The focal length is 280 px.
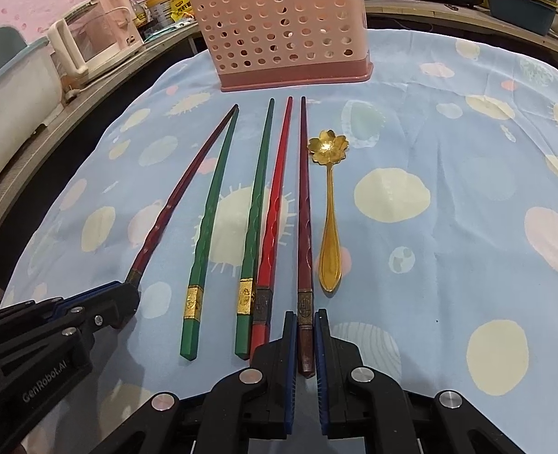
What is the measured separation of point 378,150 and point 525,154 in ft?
0.397

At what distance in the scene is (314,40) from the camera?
244mm

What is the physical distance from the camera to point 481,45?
250 millimetres

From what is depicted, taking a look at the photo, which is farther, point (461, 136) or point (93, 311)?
point (461, 136)

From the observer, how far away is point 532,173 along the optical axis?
13.9 centimetres

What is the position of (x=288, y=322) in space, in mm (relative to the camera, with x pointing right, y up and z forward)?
(4, -38, 111)

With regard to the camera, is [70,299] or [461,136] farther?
[461,136]

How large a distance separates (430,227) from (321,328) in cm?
8.3

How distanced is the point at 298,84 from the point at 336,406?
30.4cm

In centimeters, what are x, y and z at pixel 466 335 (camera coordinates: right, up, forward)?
(8.2, -4.7, 9.9)

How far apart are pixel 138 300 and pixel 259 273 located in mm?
80

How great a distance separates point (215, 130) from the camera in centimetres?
25.9

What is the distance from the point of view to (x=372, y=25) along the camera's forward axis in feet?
1.818

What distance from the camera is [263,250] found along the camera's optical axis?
156 mm

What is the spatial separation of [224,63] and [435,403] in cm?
36.4

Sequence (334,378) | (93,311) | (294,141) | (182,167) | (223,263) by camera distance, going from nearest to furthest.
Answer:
(334,378) < (93,311) < (223,263) < (294,141) < (182,167)

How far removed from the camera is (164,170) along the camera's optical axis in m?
0.243

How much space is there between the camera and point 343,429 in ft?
0.195

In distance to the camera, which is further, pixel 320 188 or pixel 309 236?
pixel 320 188

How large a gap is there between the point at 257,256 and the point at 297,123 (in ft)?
0.434

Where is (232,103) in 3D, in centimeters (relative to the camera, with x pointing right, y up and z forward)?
(-5.4, 13.8, 29.4)

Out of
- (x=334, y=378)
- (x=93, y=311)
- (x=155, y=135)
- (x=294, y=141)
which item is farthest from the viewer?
(x=155, y=135)

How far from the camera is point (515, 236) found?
0.388ft
